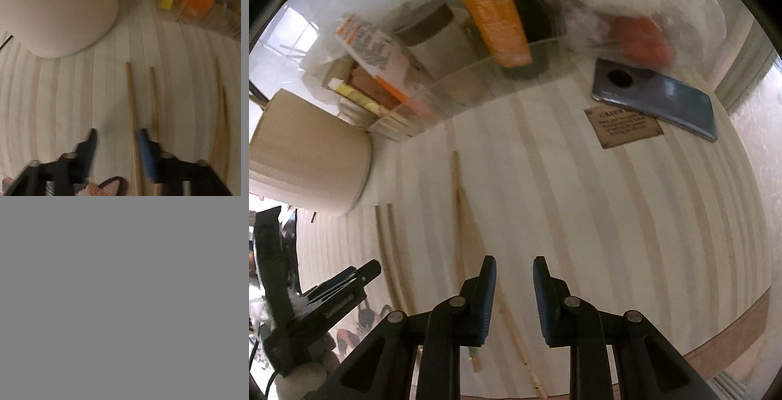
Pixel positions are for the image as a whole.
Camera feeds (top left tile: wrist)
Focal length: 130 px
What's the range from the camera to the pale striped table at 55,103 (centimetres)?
13.5
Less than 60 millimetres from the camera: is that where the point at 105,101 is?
No.
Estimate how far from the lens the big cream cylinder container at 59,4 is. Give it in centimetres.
7.1
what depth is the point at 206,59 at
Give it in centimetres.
13.4
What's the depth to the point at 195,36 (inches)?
5.5
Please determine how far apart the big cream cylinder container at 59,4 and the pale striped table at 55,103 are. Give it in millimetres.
107
